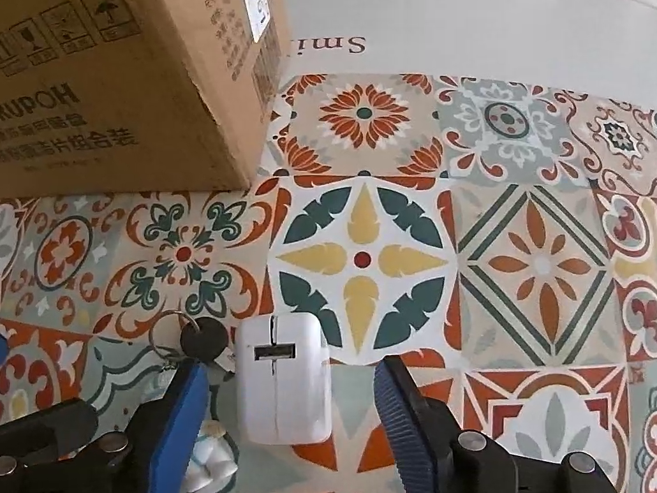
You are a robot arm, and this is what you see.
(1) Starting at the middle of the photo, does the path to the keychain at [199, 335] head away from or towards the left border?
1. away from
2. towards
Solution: 2.
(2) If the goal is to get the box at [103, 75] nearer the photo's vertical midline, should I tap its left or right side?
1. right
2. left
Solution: 2.
